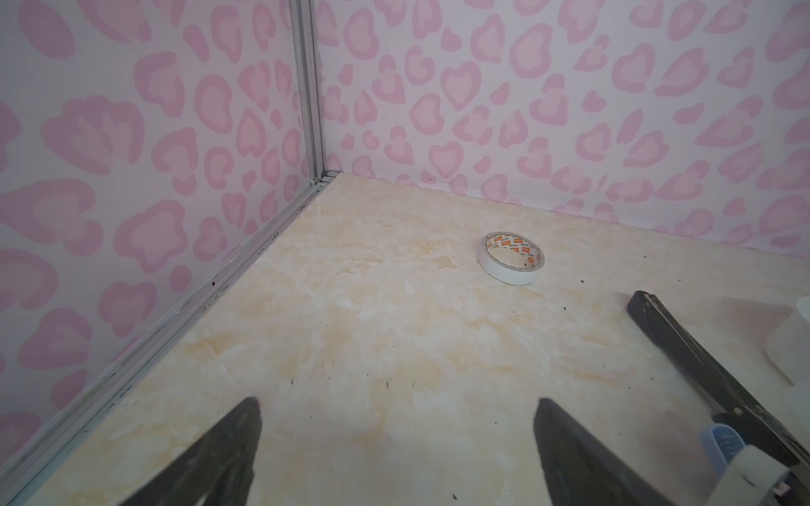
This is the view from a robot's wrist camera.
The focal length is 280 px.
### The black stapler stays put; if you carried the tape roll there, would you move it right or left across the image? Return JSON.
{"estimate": "right"}

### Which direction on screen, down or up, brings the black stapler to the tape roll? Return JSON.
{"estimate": "up"}

